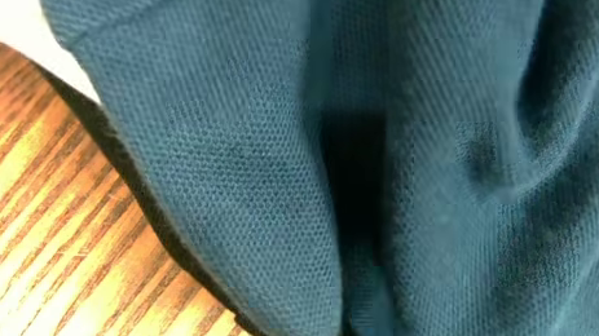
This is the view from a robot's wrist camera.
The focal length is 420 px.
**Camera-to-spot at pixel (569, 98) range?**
Roughly 8.4cm

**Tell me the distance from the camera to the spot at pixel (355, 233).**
Roughly 9.1cm

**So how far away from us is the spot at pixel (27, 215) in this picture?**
Roughly 9.6cm

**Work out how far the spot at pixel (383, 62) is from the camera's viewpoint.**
Roughly 8.7cm

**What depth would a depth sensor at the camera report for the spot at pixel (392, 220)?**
Roughly 8.3cm

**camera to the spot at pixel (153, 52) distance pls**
Roughly 7.6cm

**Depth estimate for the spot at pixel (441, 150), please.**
Roughly 8.0cm

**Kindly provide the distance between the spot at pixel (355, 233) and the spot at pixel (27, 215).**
Roughly 7.2cm

